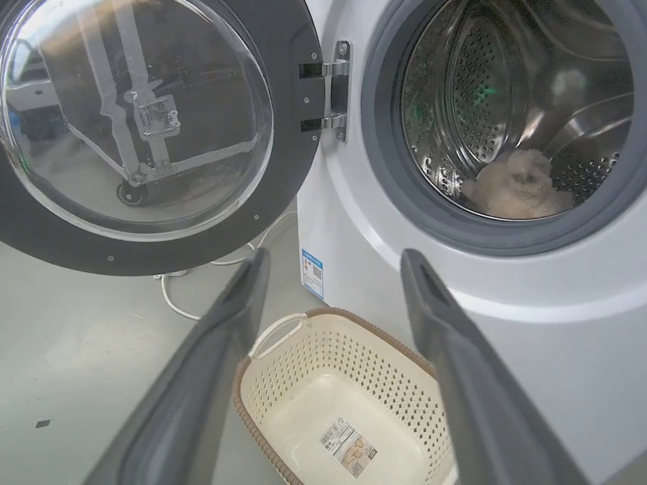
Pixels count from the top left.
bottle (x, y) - No bottle in view.
